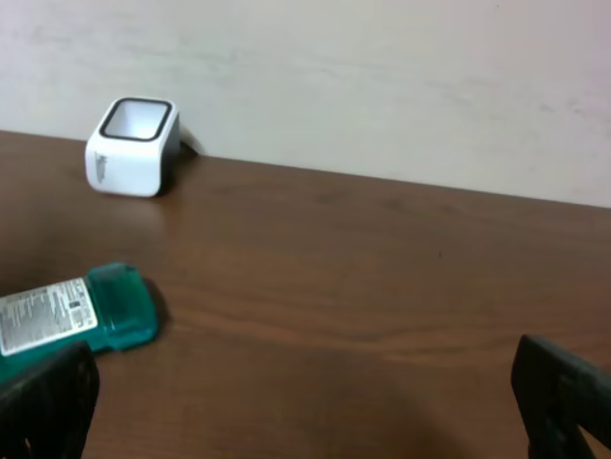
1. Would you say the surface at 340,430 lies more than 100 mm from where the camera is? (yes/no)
yes
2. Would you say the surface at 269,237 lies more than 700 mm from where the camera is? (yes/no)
no
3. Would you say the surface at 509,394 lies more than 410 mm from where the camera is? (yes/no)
no
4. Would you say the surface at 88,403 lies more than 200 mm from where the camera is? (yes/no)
no
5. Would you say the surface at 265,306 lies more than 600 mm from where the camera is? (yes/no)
no
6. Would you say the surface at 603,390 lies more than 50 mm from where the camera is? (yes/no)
yes
